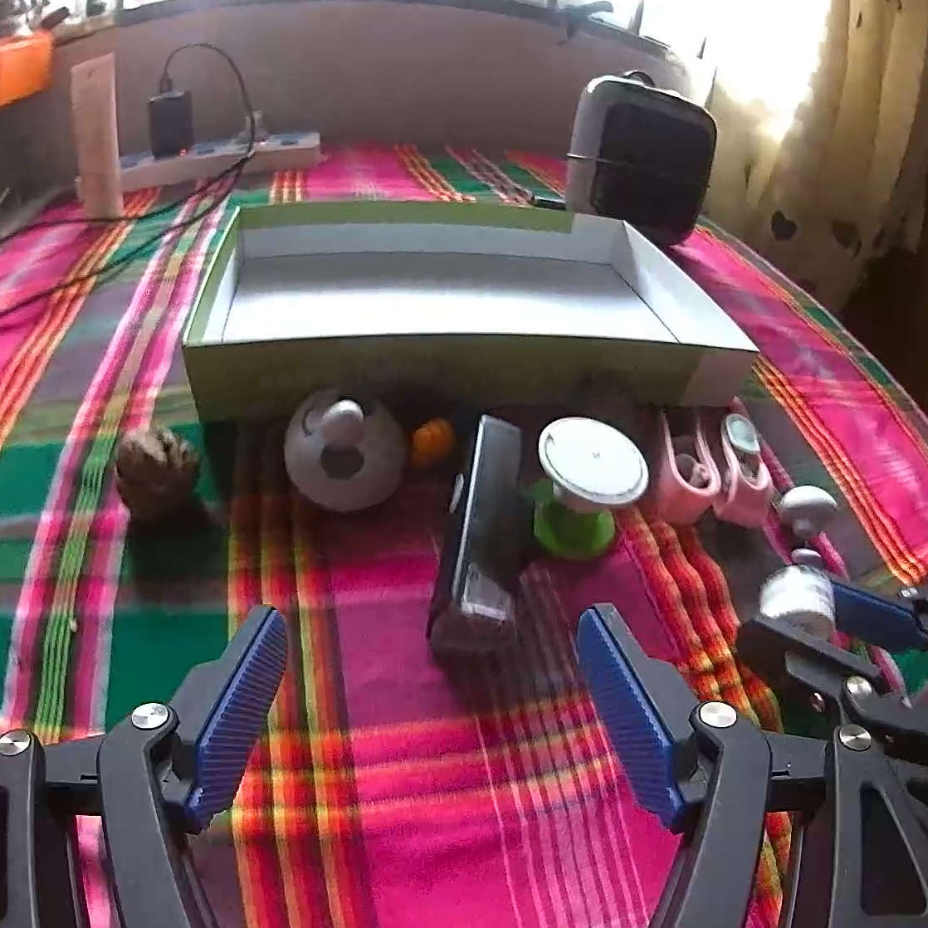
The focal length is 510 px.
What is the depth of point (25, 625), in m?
0.117
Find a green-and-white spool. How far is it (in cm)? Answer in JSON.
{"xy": [587, 481], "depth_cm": 13.7}
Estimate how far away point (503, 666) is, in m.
0.131
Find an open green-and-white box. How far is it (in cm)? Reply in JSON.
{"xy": [450, 364], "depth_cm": 17.6}
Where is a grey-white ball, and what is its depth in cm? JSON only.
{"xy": [346, 451], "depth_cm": 15.3}
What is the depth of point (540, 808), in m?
0.105
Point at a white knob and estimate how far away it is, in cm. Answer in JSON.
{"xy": [807, 505], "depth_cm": 16.0}
